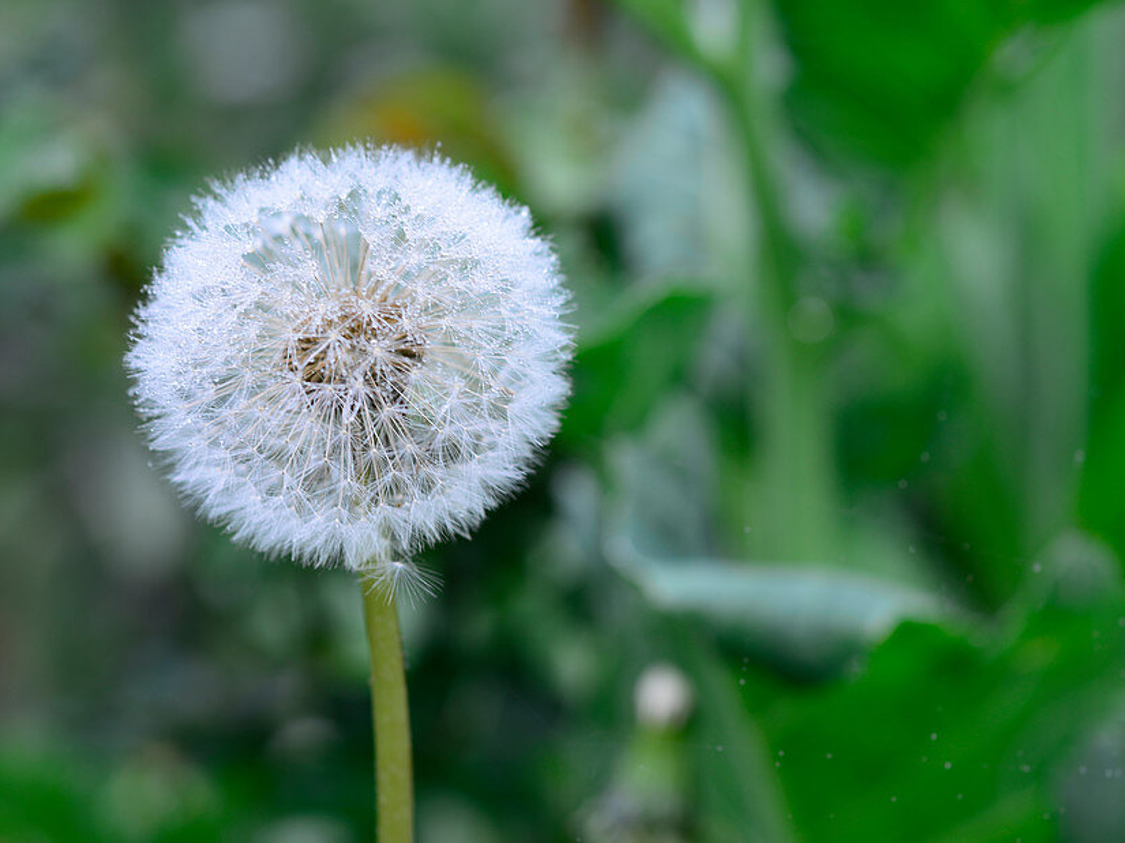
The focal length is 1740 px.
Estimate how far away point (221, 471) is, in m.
0.176
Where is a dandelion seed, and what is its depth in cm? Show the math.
Location: (352, 359)
Endpoints: (154, 445), (555, 265)
Span in pixels = sqrt((555 - 154)^2 + (445 - 265)^2) = 440 px
True span ≈ 4.5 cm
Depth = focal length * true span / span in pixels = 1740 * 4.5 / 440 = 17.8 cm
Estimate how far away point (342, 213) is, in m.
0.185
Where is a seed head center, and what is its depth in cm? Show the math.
Location: (356, 352)
Endpoints: (285, 367), (426, 338)
Span in pixels = sqrt((426 - 285)^2 + (367 - 338)^2) = 144 px
True span ≈ 1.5 cm
Depth = focal length * true span / span in pixels = 1740 * 1.5 / 144 = 18.1 cm
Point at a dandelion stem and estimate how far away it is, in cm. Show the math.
Location: (387, 714)
Endpoints: (379, 583), (397, 840)
Span in pixels = sqrt((397 - 379)^2 + (840 - 583)^2) = 258 px
True span ≈ 2.4 cm
Depth = focal length * true span / span in pixels = 1740 * 2.4 / 258 = 16.2 cm
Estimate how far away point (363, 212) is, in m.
0.185
